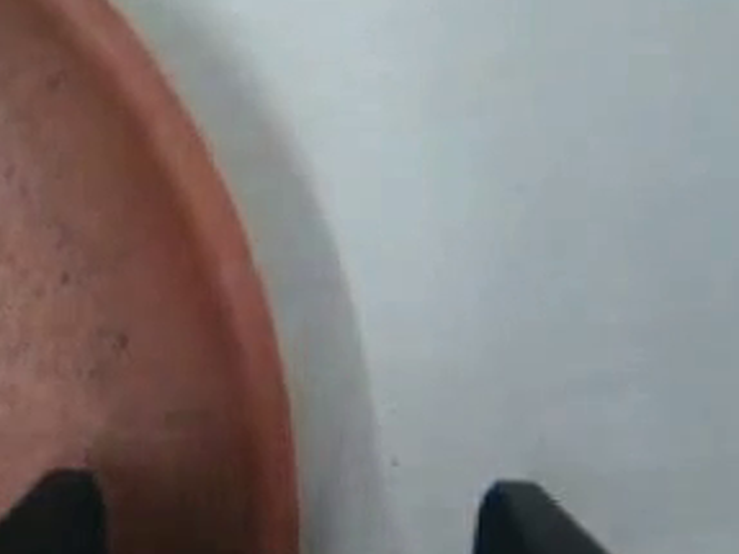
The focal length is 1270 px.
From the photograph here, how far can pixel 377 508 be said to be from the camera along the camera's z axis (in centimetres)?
14.7

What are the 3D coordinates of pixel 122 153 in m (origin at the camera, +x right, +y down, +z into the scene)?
(-0.025, -0.013, 0.128)

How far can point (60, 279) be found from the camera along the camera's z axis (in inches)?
5.09

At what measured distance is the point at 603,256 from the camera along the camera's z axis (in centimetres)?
14.5

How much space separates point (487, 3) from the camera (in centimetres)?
14.3

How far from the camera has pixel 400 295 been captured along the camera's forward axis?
5.72 inches

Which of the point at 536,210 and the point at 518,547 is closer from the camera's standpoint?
the point at 518,547

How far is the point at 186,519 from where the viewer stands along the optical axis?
13.3 cm

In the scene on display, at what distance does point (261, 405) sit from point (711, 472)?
52 mm

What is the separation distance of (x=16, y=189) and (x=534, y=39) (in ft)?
0.194

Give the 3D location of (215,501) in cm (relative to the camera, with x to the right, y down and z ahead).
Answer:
(-1.6, 2.4, 13.3)

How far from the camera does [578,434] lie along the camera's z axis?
0.481 feet

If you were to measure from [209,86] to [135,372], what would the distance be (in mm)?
35

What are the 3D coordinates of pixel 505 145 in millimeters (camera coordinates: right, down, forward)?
(15, -15, 144)

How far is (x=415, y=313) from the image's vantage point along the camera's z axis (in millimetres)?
146

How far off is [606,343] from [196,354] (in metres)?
0.047

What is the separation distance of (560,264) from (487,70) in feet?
0.076

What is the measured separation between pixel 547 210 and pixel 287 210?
0.029 meters

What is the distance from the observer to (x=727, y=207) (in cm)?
14.5

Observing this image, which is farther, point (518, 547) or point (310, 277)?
point (310, 277)
